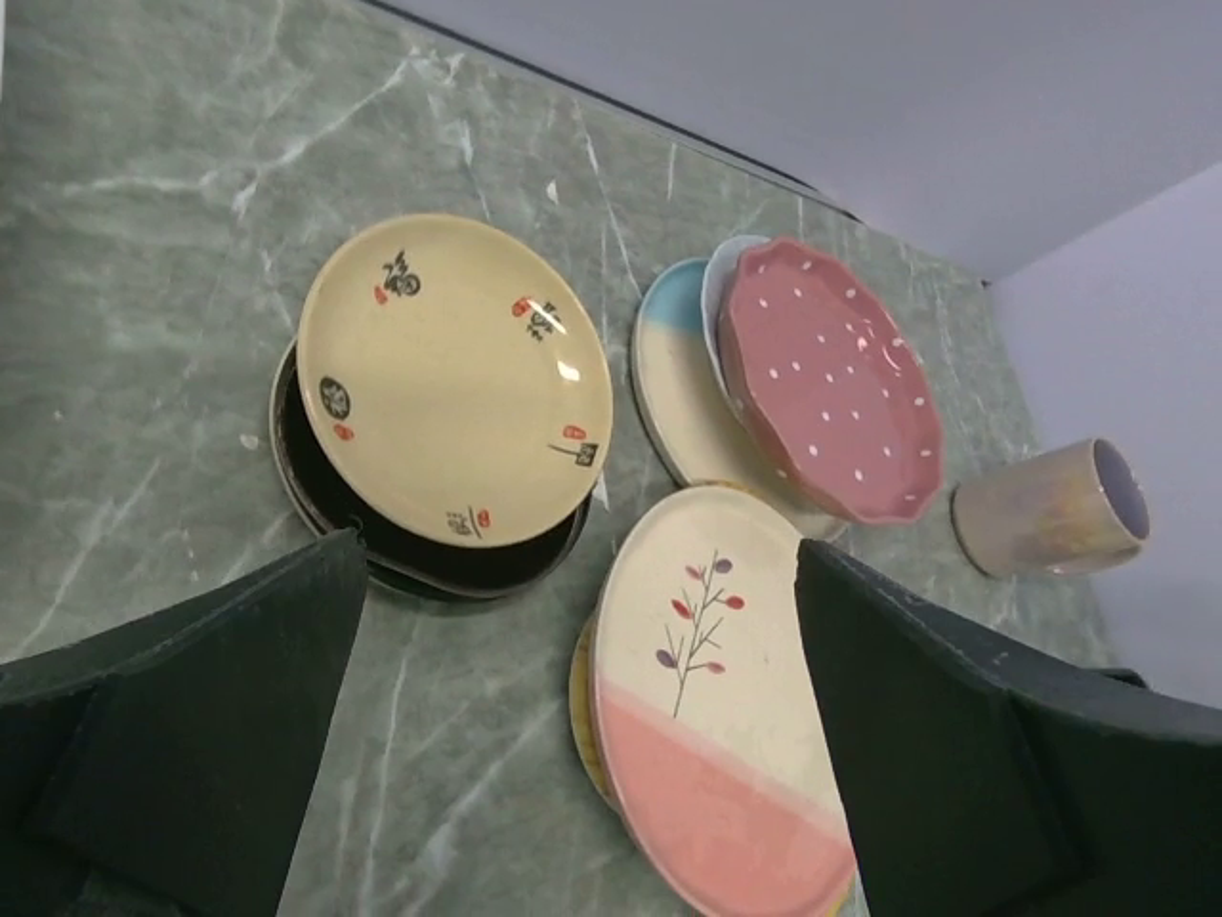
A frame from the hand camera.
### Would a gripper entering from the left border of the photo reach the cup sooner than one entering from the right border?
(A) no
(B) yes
A

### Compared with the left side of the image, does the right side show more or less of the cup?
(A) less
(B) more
B

